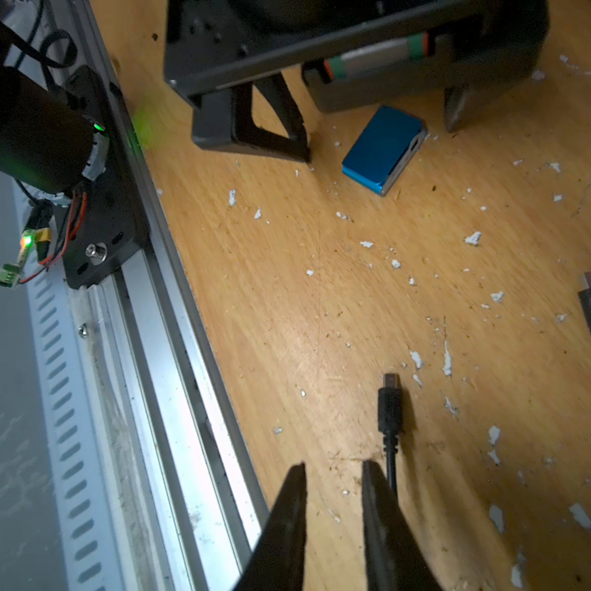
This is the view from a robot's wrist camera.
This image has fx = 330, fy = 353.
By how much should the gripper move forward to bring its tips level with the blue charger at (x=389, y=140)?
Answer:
13.5 cm
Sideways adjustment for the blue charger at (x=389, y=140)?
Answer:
Right: 3.4 cm
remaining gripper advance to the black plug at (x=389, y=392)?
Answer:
5.4 cm
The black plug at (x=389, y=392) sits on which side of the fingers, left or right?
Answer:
Right
